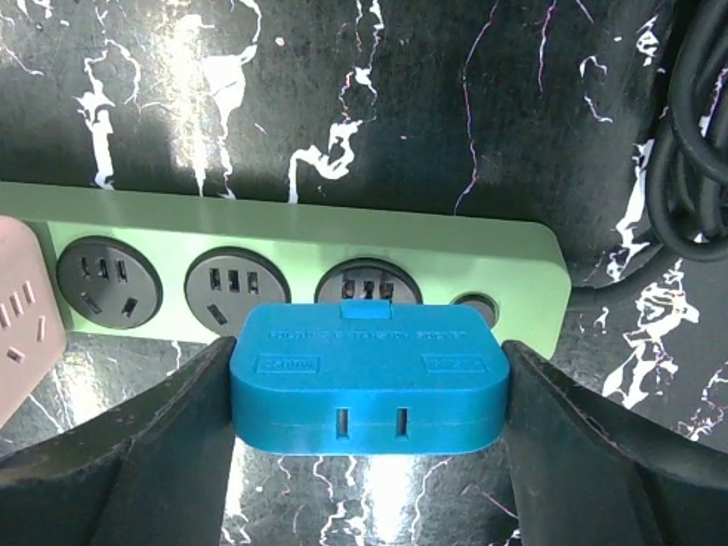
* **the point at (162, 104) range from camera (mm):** 198
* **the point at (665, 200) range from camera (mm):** 189
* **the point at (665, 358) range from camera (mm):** 232
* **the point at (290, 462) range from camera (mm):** 281
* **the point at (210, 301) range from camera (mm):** 199
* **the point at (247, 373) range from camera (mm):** 124
